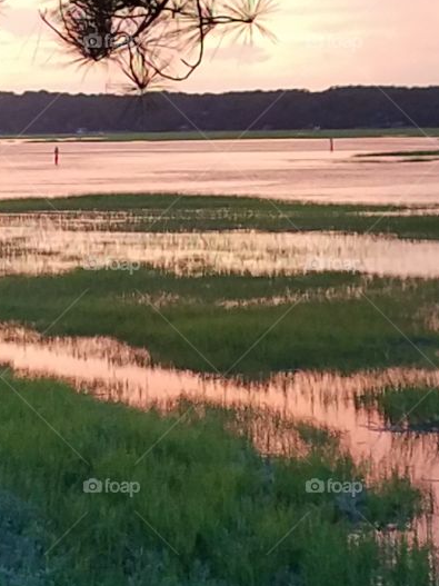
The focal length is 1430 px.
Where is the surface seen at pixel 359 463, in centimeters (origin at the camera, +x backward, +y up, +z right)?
(-1441, -170, 140)

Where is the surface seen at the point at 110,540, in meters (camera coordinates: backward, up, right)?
(-11.49, -1.94, -0.85)

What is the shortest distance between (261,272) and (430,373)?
11.5m

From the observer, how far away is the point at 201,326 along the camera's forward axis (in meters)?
23.0

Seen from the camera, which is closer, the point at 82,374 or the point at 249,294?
the point at 82,374

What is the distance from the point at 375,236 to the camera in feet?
123

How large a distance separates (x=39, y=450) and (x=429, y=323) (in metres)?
9.91

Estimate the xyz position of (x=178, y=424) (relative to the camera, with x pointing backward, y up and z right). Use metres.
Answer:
(-16.01, -1.44, -0.45)

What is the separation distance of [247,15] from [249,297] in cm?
2117

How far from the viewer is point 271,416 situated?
1675 centimetres

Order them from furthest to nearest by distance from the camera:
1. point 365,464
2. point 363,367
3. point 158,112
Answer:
point 363,367 > point 365,464 > point 158,112

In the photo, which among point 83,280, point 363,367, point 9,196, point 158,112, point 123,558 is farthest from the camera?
point 9,196

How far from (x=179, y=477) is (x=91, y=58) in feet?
26.4

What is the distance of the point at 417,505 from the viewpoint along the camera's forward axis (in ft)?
42.6

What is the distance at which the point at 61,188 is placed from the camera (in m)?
62.5

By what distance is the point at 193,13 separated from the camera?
591cm

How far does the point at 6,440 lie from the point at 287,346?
724cm

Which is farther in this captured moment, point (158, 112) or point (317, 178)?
point (317, 178)

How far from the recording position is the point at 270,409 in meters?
17.2

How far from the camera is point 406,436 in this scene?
15.8 m

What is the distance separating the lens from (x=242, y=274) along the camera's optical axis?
98.4ft

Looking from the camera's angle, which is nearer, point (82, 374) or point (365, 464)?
point (365, 464)

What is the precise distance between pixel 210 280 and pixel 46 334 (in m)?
6.10
